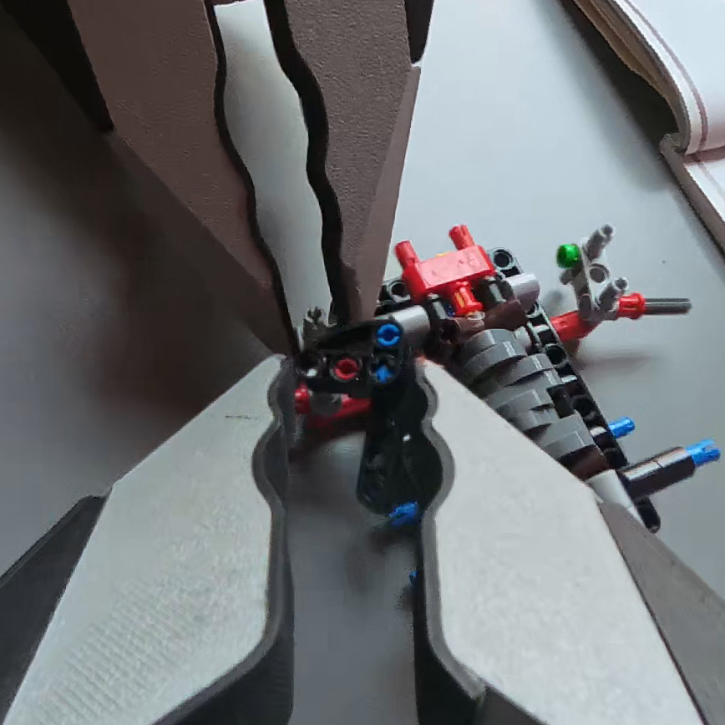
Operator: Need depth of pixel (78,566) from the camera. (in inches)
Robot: Estimated at 3.2 inches.
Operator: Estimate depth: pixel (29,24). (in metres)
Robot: Pixel (29,24) sits about 0.130 metres away.
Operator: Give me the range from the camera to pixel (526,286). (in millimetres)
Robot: 171 millimetres, roughly.
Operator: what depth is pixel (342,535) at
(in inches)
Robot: Roughly 6.3 inches.
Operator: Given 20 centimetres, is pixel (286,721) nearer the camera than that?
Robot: Yes.
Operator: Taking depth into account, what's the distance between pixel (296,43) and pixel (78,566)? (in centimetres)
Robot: Estimated: 10.8 centimetres.
